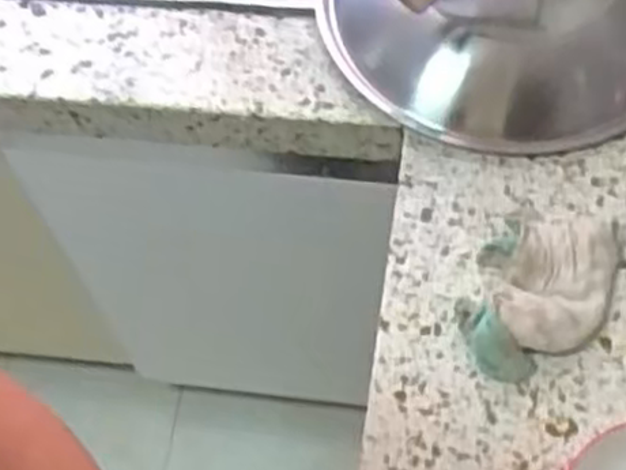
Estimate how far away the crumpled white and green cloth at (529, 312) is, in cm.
67.4
